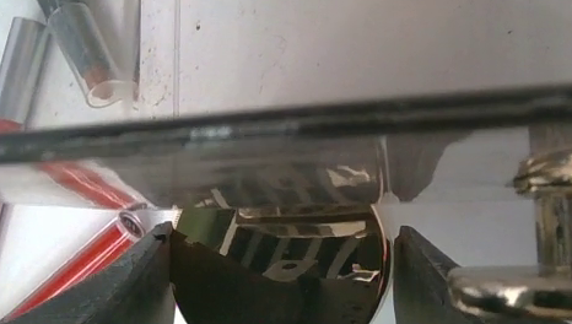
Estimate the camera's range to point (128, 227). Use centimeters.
Maybe 18.1 cm.

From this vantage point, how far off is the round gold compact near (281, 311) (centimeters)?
12.0 cm or so.

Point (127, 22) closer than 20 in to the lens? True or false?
true

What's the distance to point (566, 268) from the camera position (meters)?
It's about 0.055 m away.

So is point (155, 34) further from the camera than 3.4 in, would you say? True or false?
true

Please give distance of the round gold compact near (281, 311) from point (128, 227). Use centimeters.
Around 8.2 cm, point to point.

